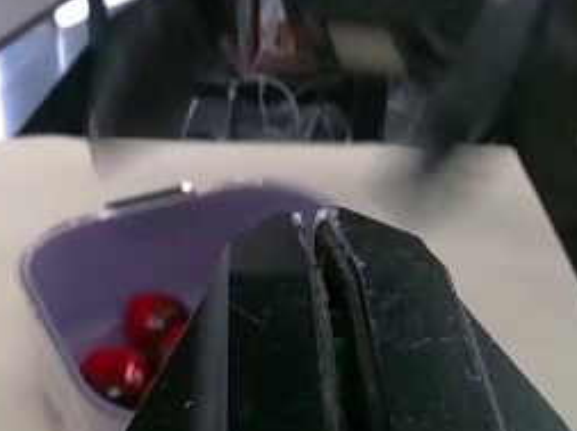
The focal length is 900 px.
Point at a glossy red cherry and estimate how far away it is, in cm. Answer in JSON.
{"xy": [151, 311], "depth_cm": 40.6}
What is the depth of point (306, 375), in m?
0.066
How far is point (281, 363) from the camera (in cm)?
6.6
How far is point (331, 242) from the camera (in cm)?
8.3
